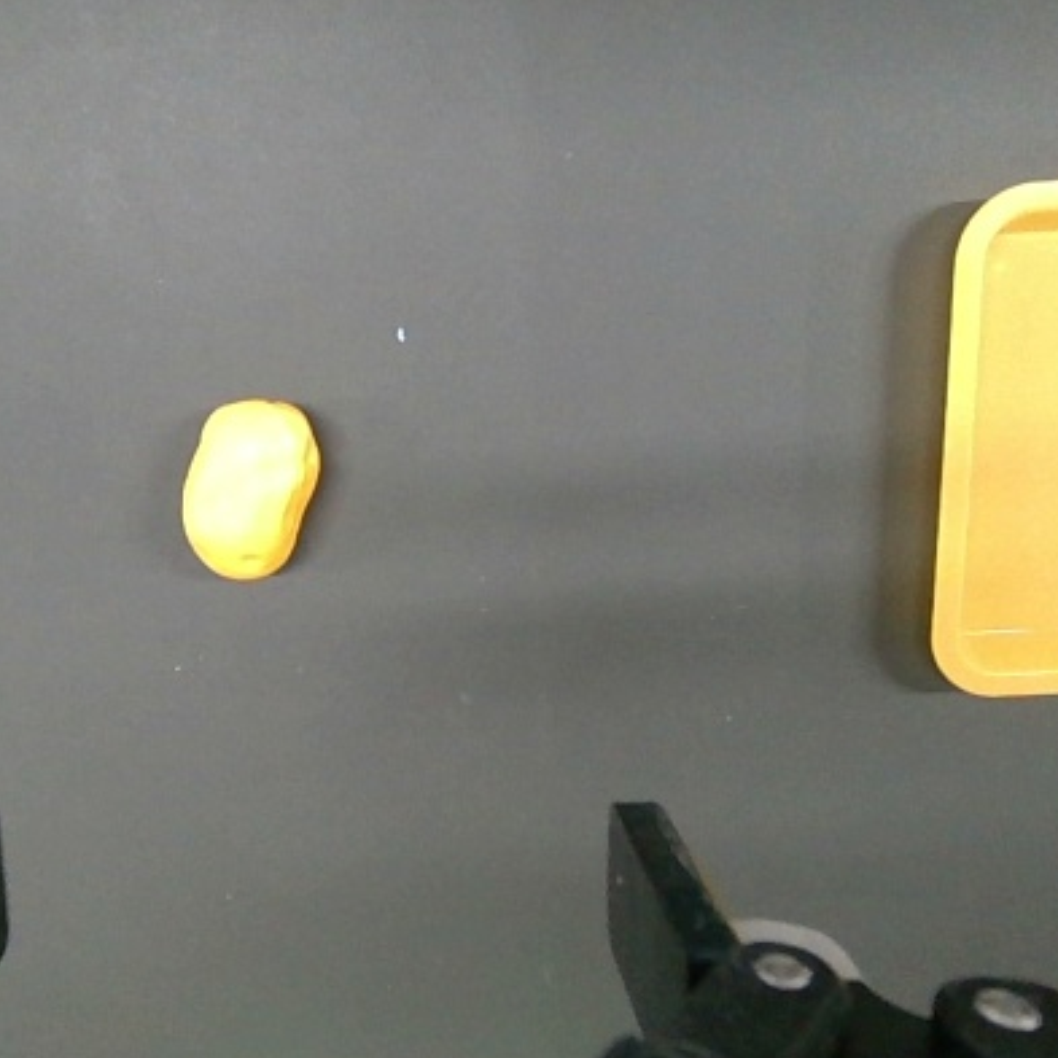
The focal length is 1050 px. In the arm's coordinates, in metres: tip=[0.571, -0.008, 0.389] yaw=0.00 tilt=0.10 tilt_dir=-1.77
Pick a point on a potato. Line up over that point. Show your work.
Potato: at (251, 491)
Going straight down, the gripper lands at: (369, 460)
Offset right in the image ≈ -0.057 m
Offset up in the image ≈ -0.006 m
Image right, in the arm's axes = (cos(yaw), sin(yaw)) = (cos(0.00), sin(0.00)) = (1.000, 0.000)
Image up, in the arm's axes = (-sin(yaw), cos(yaw)) = (0.000, 1.000)
Move = offset right · image right + offset up · image up = -0.057 · (1.000, 0.000) + (-0.006) · (0.000, 1.000) = (-0.057, -0.006) m
New position = tip + move = (0.571, -0.008) + (-0.057, -0.006) = (0.514, -0.014) m
Distance to move = √((-0.057)² + (-0.006)²) = 0.057 m
Lined up before moving (within 0.02 m)? 0.057 ≥ 0.02, so no
